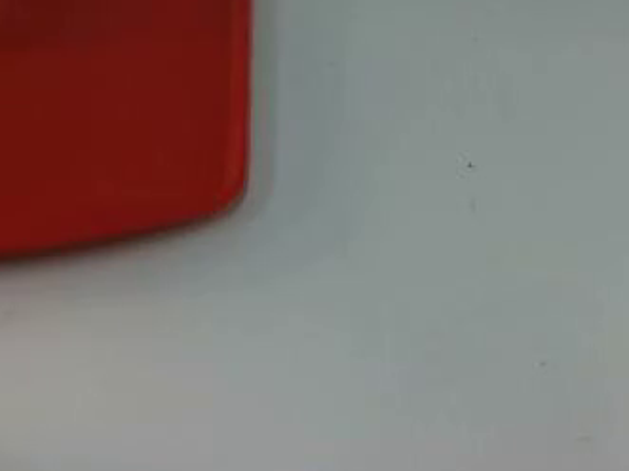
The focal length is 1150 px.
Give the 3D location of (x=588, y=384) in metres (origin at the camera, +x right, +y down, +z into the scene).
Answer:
(0.106, 0.058, 0.445)

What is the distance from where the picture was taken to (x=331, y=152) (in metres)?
0.539

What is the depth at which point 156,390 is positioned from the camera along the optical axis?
46.3 cm

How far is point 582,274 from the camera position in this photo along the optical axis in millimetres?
479

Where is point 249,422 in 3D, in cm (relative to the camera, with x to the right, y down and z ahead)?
(-2.5, 7.2, 44.8)

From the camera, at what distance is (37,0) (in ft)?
2.056

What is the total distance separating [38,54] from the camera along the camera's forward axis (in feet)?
1.961

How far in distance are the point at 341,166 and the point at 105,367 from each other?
142mm

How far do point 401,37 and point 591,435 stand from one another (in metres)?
0.245

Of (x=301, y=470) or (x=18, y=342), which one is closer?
(x=301, y=470)

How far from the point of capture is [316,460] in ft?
1.427

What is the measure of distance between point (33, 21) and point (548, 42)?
0.870ft

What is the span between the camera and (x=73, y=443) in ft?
1.477

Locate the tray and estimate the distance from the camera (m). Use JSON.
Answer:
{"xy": [75, 97], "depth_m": 0.574}

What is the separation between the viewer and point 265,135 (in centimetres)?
55.0

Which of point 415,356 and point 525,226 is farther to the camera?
point 525,226

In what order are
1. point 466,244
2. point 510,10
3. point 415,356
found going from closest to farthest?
point 415,356
point 466,244
point 510,10

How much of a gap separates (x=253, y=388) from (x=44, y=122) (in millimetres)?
188
